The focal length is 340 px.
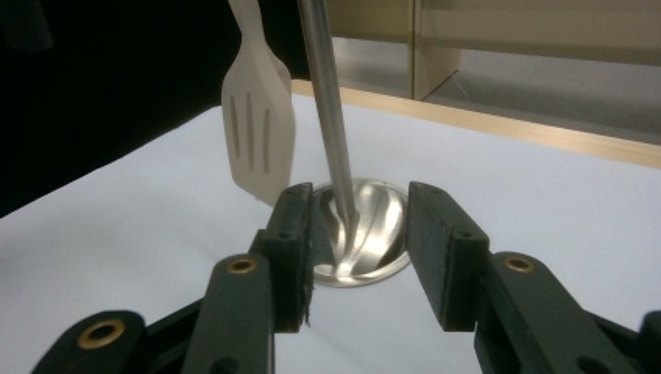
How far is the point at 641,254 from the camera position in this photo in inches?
10.90

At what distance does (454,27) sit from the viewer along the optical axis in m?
1.502

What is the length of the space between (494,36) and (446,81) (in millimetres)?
530

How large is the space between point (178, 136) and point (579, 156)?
544 millimetres

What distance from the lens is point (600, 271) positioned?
269mm

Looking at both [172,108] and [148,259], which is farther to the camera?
[172,108]

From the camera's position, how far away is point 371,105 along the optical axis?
0.587m

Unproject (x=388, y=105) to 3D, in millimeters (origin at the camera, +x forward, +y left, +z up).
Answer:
(578, -101, 139)

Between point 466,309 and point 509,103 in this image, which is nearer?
point 466,309

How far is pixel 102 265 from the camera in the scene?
1.109 ft

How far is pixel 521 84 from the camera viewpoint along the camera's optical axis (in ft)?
6.296

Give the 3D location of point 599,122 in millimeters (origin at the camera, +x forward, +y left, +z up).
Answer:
(1537, -1233, 295)

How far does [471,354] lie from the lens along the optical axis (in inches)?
9.12

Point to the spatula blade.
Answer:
[258, 141]

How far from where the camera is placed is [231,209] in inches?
15.03

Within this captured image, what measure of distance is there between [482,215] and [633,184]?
0.158m

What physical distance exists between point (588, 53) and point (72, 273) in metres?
1.695

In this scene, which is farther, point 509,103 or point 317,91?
point 509,103
